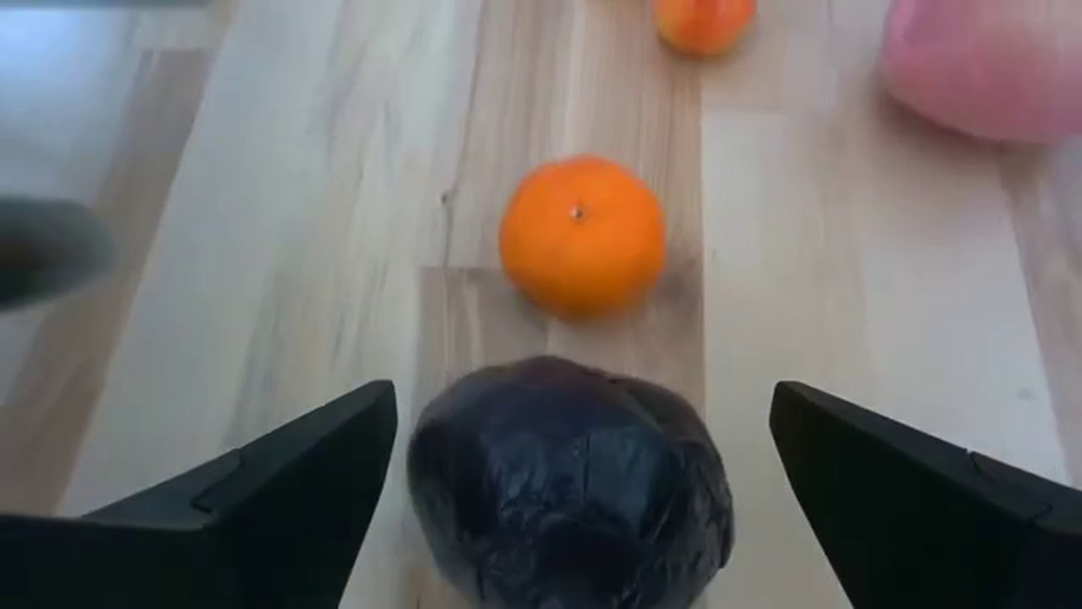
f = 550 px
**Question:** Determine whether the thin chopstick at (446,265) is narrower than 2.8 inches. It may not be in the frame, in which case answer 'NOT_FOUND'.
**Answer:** NOT_FOUND

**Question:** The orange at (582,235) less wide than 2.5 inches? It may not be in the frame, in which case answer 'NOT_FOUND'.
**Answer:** Yes.

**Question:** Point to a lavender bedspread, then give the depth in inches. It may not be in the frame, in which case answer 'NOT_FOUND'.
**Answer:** NOT_FOUND

